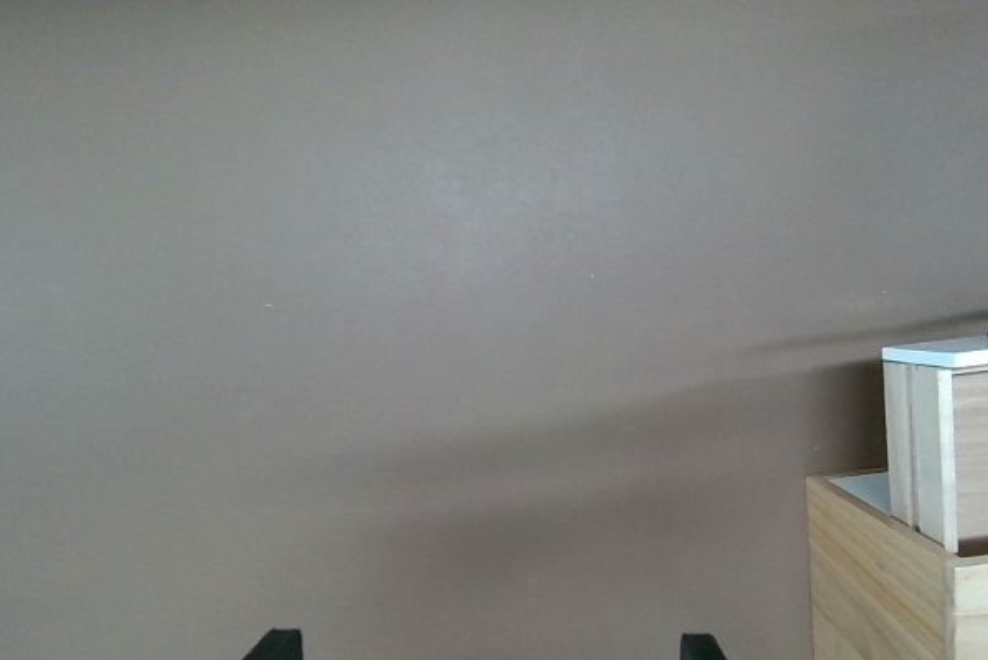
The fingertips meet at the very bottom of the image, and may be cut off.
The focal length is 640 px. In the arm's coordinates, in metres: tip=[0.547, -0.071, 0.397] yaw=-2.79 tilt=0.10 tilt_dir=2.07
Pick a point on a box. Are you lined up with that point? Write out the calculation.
Box: pixel (970, 404)
Where the gripper would land: (515, 390)
Gap right in the image ≈ 0.320 m
Gap up in the image ≈ 0.004 m
Image right, in the arm's axes = (cos(yaw), sin(yaw)) = (cos(-2.79), sin(-2.79)) = (-0.939, -0.344)
Image up, in the arm's axes = (-sin(yaw), cos(yaw)) = (0.344, -0.939)
Move = gap right × image right + gap up × image up = 0.320 × (-0.939, -0.344) + 0.004 × (0.344, -0.939) = (-0.299, -0.114) m
Goal = tip + move = (0.547, -0.071) + (-0.299, -0.114) = (0.248, -0.185) m
Distance to move = √((-0.299)² + (-0.114)²) = 0.320 m
Lined up (within 0.02 m)? 0.320 ≥ 0.02, so no
